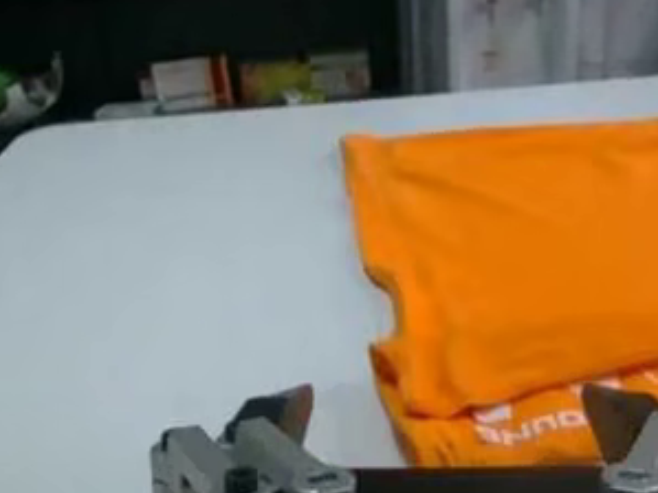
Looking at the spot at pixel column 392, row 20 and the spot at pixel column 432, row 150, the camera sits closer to the spot at pixel column 432, row 150.
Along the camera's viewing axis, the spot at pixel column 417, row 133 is 55.1 centimetres out.
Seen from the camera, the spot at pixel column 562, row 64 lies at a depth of 158.0 centimetres.
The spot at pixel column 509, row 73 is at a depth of 159.4 centimetres.
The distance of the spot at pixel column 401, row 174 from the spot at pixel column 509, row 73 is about 122.9 centimetres.
